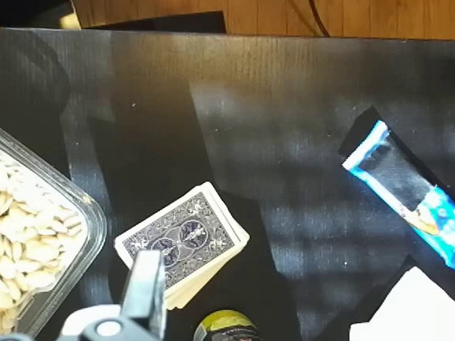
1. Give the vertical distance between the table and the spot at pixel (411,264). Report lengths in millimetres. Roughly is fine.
About 0 millimeters
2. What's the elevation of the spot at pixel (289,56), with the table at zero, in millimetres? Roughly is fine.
About 0 millimeters
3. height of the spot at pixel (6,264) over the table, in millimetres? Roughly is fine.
About 51 millimeters
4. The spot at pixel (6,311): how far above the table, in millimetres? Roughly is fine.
About 43 millimeters
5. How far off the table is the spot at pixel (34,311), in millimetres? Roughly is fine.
About 56 millimeters
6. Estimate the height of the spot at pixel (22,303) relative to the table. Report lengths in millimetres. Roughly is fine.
About 48 millimeters
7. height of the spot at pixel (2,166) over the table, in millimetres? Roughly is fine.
About 42 millimeters
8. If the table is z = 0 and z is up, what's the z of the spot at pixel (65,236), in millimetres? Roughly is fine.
About 48 millimeters
